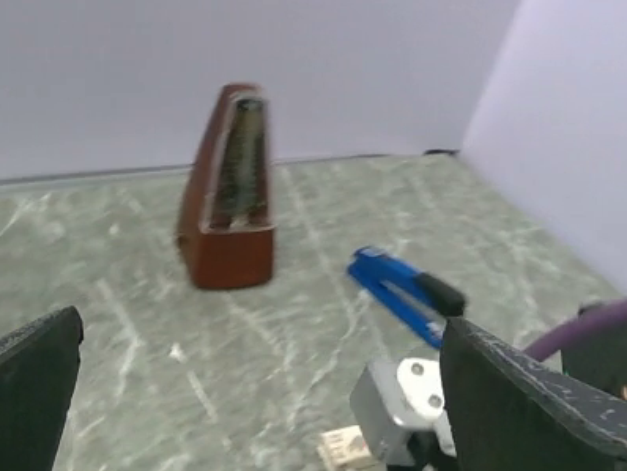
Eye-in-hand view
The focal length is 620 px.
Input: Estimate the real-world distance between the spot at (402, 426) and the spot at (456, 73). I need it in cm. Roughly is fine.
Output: 84 cm.
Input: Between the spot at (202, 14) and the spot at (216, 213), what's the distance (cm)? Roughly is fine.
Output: 27 cm.
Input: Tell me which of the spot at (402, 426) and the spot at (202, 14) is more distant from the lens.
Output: The spot at (202, 14).
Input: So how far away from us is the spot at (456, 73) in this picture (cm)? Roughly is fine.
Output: 100 cm.
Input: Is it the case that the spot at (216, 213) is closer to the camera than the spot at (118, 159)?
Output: Yes.
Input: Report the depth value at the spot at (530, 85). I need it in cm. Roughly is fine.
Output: 97 cm.
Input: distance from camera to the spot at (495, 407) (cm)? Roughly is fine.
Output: 11 cm.
